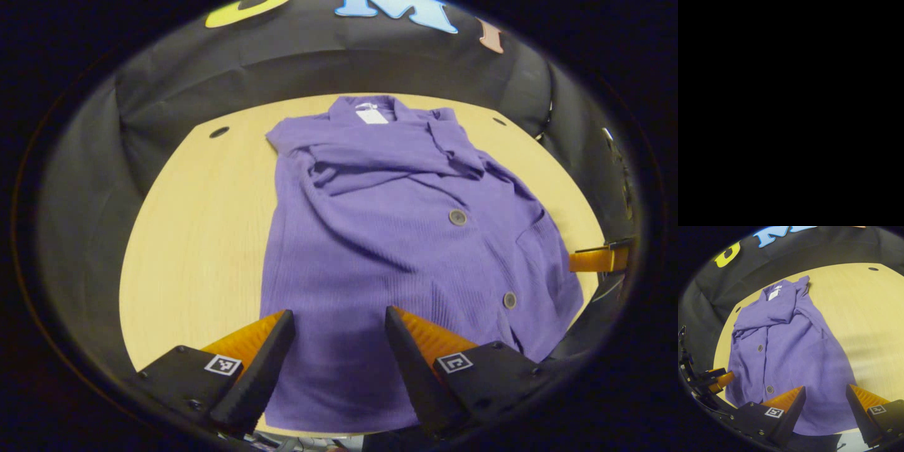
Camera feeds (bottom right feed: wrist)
Q: Guess how far the cardigan seen at (x=785, y=351) is from the lens. Tell me briefly.
A: About 20.8 cm.
Q: Guess how far the spot at (x=796, y=378) is from the lens. Tell me briefly.
A: About 17.1 cm.
Q: Guess how far the spot at (x=799, y=365) is from the lens. Tell me briefly.
A: About 18.1 cm.
